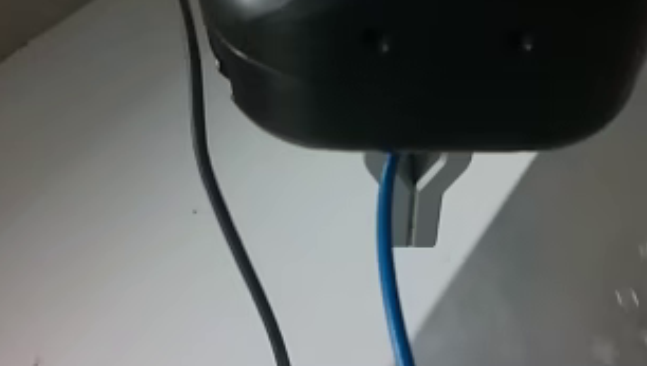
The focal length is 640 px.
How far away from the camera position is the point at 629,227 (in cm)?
19.8

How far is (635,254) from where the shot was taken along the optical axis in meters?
0.190

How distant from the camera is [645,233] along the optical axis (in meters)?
0.195

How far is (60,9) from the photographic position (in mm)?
2255

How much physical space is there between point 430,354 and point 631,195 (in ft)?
0.290

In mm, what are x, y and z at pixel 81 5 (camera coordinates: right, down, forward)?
(-836, -615, 2311)

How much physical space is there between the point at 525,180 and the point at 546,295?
0.051 metres

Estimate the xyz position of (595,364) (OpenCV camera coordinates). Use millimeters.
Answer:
(73, 49, 167)

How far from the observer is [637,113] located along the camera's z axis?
23.7 cm

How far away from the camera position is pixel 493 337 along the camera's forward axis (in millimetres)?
181

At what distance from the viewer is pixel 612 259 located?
191 mm

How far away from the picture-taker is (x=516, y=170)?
23.3 cm

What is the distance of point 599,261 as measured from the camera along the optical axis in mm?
192

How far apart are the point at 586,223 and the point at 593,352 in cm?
4.9

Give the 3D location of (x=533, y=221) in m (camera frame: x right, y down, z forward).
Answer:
(0.070, 0.013, 0.210)
